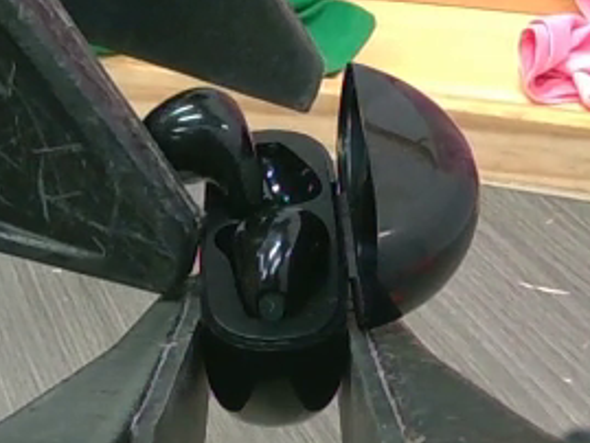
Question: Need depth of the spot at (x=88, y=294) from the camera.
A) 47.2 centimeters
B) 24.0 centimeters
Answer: A

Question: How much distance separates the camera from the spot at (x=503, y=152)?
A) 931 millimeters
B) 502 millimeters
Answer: B

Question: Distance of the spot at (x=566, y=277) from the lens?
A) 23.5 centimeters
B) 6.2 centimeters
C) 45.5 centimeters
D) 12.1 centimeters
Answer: C

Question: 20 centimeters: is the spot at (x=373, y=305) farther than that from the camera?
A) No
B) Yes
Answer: A

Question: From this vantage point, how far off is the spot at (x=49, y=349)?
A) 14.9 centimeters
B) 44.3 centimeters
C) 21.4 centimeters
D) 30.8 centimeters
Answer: B

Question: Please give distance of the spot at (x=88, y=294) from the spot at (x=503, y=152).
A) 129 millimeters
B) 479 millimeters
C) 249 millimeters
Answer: C

